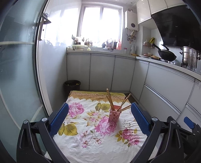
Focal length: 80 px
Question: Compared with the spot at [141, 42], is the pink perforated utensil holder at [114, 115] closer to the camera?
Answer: yep

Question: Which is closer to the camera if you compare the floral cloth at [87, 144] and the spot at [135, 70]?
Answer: the floral cloth at [87, 144]

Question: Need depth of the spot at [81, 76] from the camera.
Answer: about 1.29 m

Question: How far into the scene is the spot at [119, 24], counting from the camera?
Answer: about 1.57 m

